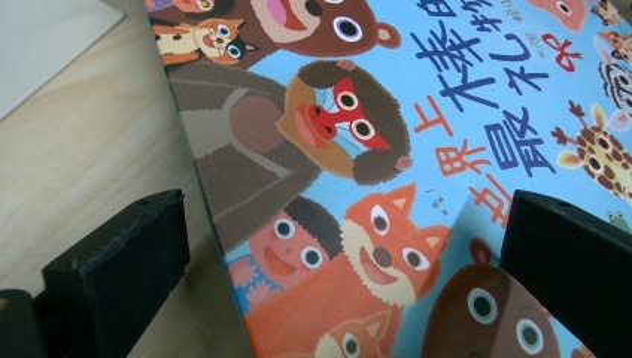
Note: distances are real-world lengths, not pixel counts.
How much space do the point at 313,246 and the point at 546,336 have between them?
6.8 centimetres

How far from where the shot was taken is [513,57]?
14.4 centimetres

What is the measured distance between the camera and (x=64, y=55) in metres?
0.118

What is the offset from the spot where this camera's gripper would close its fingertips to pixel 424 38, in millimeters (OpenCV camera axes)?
(35, -66, 20)

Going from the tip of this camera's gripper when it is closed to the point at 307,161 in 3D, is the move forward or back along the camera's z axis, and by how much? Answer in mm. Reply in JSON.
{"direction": "back", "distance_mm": 21}

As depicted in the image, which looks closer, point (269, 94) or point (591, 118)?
point (269, 94)

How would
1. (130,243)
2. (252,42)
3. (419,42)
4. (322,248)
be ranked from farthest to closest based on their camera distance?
(419,42)
(252,42)
(322,248)
(130,243)

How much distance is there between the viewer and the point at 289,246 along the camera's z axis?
0.082m

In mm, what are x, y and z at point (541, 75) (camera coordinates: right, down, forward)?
(101, -46, 143)

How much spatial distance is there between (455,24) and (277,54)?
9.0 cm

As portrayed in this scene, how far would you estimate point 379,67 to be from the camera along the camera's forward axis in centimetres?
11.6

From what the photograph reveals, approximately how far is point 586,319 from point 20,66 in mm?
179

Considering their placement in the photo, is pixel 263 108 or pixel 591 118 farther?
pixel 591 118

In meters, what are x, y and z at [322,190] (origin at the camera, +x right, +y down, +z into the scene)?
(0.002, 0.003, 0.090)

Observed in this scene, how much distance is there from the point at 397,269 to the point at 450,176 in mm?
36

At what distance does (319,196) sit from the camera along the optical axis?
89mm

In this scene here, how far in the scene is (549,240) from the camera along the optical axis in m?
0.074

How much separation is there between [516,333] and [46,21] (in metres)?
0.187

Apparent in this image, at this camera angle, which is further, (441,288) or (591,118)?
(591,118)

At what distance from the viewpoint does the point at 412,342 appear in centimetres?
7.9

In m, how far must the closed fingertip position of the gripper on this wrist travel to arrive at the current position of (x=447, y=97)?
0.054

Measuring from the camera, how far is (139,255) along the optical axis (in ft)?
0.211

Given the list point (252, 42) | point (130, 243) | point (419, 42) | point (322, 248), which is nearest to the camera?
point (130, 243)

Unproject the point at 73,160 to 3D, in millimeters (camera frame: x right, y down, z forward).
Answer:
(-80, -6, 106)

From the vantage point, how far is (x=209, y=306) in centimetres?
10.2

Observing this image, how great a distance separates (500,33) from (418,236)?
0.393 feet

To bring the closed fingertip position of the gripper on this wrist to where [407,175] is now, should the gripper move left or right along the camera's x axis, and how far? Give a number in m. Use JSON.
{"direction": "right", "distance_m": 0.018}
